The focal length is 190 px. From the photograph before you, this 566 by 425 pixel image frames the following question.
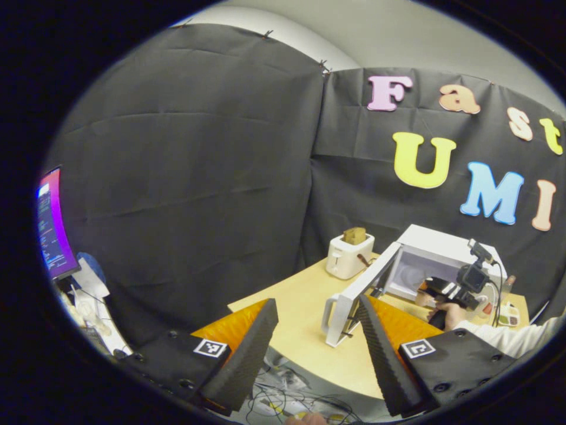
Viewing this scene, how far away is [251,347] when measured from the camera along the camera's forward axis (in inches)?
3.08

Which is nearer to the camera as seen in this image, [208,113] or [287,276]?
[208,113]

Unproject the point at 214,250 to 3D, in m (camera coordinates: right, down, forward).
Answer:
(-0.335, 0.203, 0.851)

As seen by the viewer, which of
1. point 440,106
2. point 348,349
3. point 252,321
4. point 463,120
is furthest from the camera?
point 440,106

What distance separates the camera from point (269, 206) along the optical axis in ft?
3.305

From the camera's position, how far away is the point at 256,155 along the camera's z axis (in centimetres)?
89.4

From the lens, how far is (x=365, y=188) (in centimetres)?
98.5

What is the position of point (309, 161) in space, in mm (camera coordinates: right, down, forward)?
(155, -363, 1130)

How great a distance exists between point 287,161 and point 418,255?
0.836 metres

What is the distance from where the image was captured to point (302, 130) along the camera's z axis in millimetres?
1027

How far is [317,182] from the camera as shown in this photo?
1186 mm

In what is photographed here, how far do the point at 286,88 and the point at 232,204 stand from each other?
811mm

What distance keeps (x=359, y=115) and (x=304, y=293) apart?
1.121 m

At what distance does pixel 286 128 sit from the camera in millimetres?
960

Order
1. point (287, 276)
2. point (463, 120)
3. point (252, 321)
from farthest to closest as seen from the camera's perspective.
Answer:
point (287, 276), point (463, 120), point (252, 321)

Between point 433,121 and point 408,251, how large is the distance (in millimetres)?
829

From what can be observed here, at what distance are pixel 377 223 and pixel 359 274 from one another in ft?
1.257

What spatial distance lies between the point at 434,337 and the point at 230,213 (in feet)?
2.924

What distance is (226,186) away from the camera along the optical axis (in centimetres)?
83.7

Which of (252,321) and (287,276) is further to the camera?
(287,276)

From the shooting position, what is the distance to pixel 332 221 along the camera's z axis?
1139 millimetres

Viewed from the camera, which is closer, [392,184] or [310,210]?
[392,184]

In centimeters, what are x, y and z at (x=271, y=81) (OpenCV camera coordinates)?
(-11.3, -81.9, 80.5)
